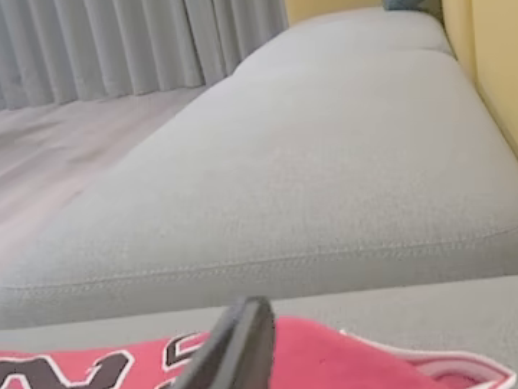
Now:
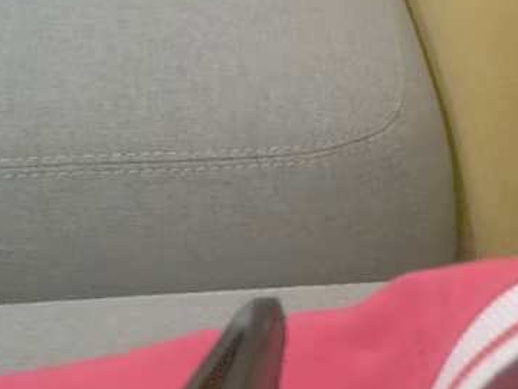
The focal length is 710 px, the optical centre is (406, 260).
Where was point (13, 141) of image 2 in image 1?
[306, 243]
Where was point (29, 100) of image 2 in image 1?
[313, 224]
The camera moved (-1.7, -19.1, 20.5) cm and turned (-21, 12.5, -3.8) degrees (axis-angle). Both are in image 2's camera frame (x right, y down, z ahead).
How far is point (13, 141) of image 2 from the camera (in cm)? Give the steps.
In image 1: (306, 243)
Lens distortion: small
Corrected for the turn = (306, 243) rotated by (21, -12.5, 3.8) degrees = (133, -57)
Parallax in y = -57 - 141 = -198 px
Pixels from centre = -57 - 260 = -317 px
Depth = (focal length · move down - pixels from centre · move ahead) / parallax = (710 · (-19.1) - (-317) · 20.5) / (-198) = (-13561 - (-6498.5)) / (-198) = -7062.5 / (-198) = 35.7 cm
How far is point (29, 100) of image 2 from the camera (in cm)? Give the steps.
In image 1: (313, 224)
Lens distortion: small
Corrected for the turn = (313, 224) rotated by (21, -12.5, 3.8) degrees = (141, -79)
Parallax in y = -79 - 100 = -179 px
Pixels from centre = -79 - 260 = -339 px
Depth = (focal length · move down - pixels from centre · move ahead) / parallax = (710 · (-19.1) - (-339) · 20.5) / (-179) = (-13561 - (-6949.5)) / (-179) = -6611.5 / (-179) = 36.9 cm
